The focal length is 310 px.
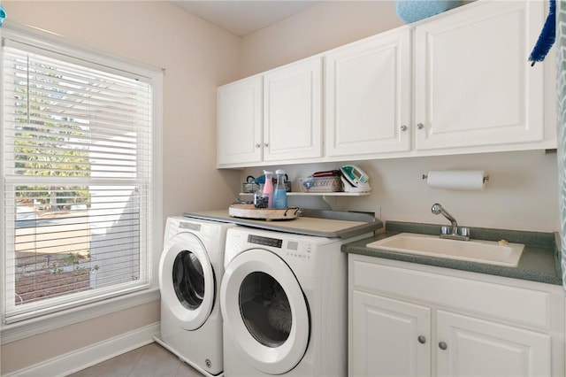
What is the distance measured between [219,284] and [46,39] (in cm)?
178

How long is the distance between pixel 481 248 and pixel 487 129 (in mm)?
628

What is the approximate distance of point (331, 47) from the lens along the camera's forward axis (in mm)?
2369

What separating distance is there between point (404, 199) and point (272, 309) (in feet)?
3.55

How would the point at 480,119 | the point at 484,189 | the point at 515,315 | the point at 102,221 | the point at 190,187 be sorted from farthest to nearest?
1. the point at 190,187
2. the point at 102,221
3. the point at 484,189
4. the point at 480,119
5. the point at 515,315

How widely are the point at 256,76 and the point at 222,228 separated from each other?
1232 mm

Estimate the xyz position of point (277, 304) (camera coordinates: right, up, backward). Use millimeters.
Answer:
(-32, -649, -1735)

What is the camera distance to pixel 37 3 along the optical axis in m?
1.81

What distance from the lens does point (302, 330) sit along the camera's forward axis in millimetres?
1488

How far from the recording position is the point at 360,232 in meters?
1.78

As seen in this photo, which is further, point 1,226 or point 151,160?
point 151,160

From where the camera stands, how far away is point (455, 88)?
153cm

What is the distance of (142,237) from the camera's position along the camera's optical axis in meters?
2.33

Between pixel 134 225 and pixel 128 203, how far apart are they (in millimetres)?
171

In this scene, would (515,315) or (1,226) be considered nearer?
(515,315)

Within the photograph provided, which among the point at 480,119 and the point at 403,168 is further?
the point at 403,168

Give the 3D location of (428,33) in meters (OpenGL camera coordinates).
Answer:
(0.76, 0.81, -1.61)

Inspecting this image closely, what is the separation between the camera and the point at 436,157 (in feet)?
6.22

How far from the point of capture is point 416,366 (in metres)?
1.39

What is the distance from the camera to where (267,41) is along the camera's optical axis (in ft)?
9.11

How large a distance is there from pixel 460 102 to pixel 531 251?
0.79 metres

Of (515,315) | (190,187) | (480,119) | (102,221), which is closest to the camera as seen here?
(515,315)

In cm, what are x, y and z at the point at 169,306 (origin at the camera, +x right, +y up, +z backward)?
(-79, -82, -217)
